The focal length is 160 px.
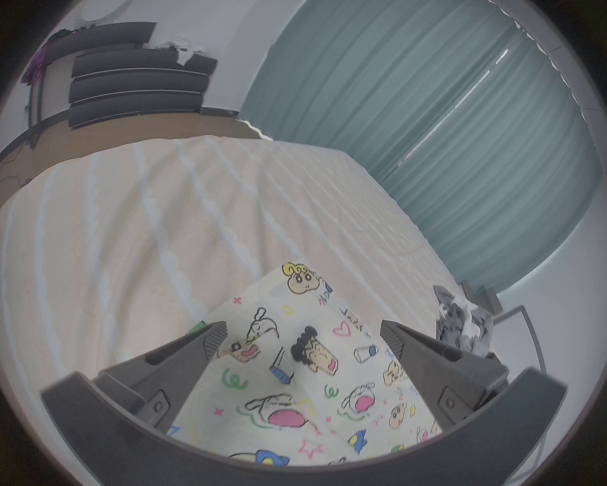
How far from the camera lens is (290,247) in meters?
0.23

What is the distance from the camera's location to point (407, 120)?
0.87m

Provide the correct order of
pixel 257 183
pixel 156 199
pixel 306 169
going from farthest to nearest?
pixel 306 169 > pixel 257 183 > pixel 156 199

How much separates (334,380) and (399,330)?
12.5 centimetres

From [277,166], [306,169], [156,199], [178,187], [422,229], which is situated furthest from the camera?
[422,229]

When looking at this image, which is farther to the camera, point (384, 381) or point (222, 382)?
point (384, 381)

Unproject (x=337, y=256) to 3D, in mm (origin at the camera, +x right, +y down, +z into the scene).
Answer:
(58, 24, 279)

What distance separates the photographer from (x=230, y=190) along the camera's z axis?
0.759 ft

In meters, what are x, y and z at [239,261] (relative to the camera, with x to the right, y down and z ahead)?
(-0.071, 0.020, 0.174)

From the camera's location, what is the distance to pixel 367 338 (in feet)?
0.64

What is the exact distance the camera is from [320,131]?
1.23 m

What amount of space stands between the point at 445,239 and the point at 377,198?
93.4 centimetres

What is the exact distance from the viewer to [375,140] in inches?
41.62

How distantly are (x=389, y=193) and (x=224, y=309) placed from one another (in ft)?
4.49

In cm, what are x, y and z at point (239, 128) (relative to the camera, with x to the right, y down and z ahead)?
(-66.1, -117.3, 140.3)

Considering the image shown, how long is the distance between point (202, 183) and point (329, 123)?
4.450 ft

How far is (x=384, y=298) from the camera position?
0.29m

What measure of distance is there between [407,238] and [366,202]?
0.25 meters

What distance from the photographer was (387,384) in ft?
0.55

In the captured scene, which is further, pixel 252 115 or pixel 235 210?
pixel 252 115

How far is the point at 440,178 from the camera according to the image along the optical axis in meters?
0.93

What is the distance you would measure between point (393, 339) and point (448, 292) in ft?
2.12

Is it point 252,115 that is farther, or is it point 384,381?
point 252,115
